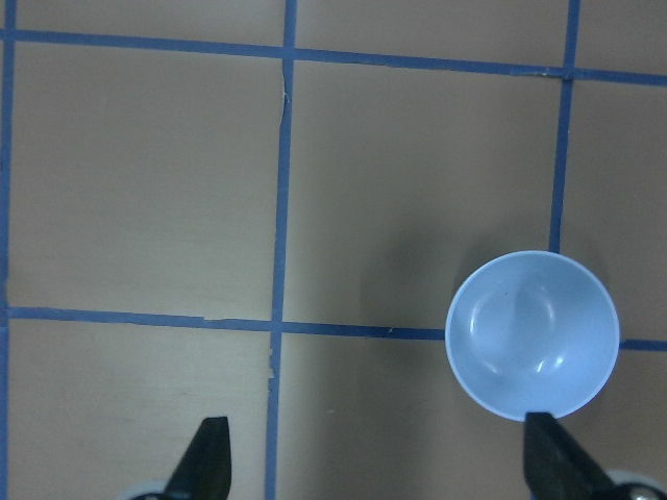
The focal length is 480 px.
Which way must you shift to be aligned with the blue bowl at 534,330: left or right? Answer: right
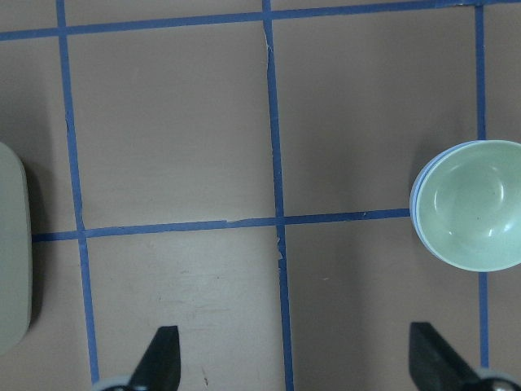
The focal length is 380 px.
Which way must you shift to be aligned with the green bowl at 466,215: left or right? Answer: right
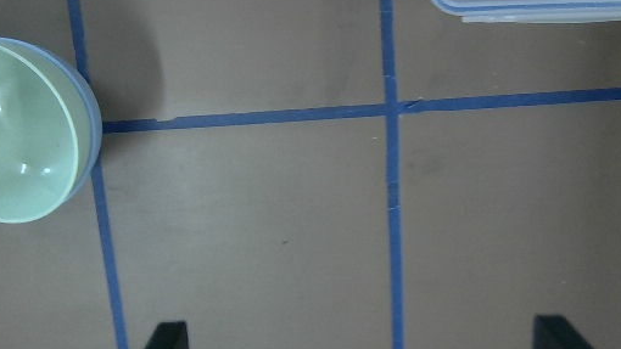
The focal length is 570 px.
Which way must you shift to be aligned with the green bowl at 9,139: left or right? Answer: left
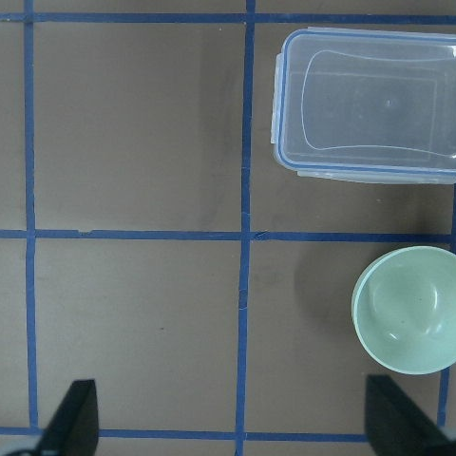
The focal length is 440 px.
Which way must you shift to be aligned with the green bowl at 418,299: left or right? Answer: right
